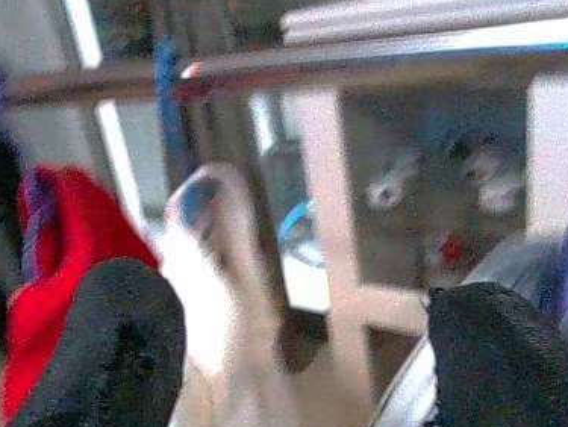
delta depth point (324, 144) vs point (553, 394) in millimetres?
800 mm.
Point (108, 274) or point (418, 182), farther from camera?
Point (418, 182).
does the camera sit more than 700 mm from point (43, 188)
No.
Depth estimate for point (441, 208), please. Report lengths in millimetres.
905 mm.
Report the depth value at point (359, 330). Report lengths in millimetres.
948 mm.
Please give distance of point (359, 330) from point (43, 188). Report lengths in millimetres.
651 mm.
